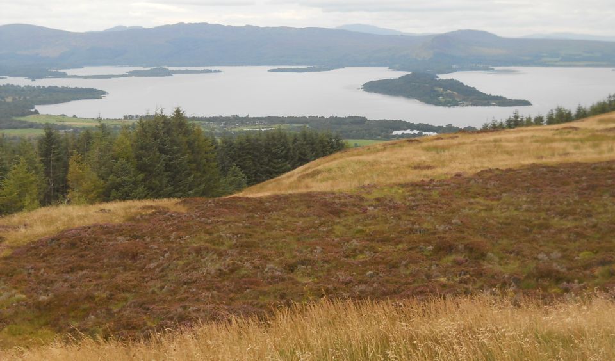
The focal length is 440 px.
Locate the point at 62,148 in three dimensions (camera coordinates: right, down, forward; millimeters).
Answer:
(-39256, -5183, 70250)

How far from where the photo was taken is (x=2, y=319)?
510 inches

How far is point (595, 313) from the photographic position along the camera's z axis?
8000 mm

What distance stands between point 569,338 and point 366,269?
888 centimetres

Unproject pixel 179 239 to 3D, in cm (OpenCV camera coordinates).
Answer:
(-595, 272, 2033)

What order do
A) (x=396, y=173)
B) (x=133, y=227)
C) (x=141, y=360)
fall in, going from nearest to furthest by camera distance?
(x=141, y=360), (x=133, y=227), (x=396, y=173)

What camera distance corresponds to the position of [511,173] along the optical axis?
31156mm

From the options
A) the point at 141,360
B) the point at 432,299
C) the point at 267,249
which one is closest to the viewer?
the point at 141,360

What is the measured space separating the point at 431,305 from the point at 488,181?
72.9 feet

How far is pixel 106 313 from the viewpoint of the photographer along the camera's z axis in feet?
43.5

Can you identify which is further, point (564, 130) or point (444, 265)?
point (564, 130)

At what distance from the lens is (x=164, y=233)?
21172 millimetres

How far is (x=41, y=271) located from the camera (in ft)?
55.7

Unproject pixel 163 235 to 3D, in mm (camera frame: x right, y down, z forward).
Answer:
(-6877, 2638, 20875)

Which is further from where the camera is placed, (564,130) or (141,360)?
(564,130)

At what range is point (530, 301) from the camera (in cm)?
1130

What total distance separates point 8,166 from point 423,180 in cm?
5865

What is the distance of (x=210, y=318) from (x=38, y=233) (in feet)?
47.7

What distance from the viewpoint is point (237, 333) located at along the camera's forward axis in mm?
9031

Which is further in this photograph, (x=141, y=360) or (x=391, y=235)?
(x=391, y=235)

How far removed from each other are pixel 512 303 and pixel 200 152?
2033 inches

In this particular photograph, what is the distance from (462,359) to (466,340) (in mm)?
487

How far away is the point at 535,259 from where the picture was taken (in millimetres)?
15586
